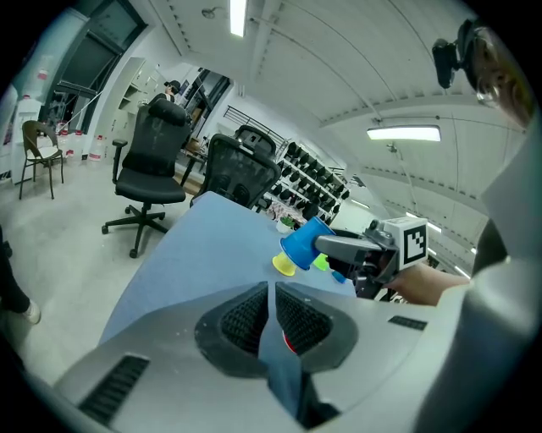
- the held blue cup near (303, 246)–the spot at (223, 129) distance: 783.3 cm
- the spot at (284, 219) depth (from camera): 59.9 cm
